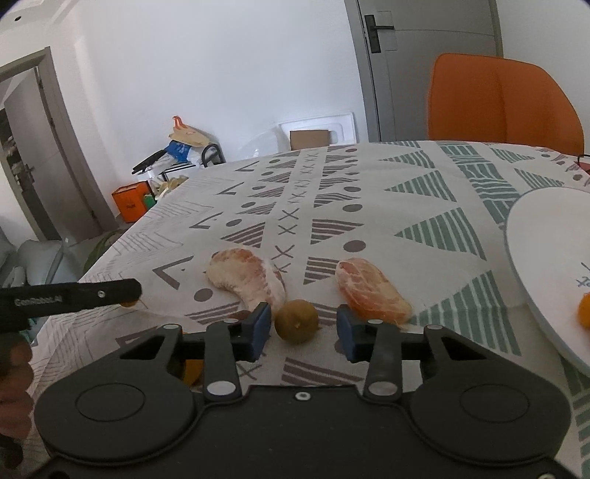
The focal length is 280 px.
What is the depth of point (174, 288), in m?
0.235
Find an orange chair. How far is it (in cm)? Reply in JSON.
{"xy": [505, 100], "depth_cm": 49.6}
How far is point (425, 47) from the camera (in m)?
1.112
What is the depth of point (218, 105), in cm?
160.5
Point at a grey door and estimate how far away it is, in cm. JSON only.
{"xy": [428, 55], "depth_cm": 113.7}
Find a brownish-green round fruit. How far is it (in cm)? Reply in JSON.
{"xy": [297, 321], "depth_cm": 16.1}
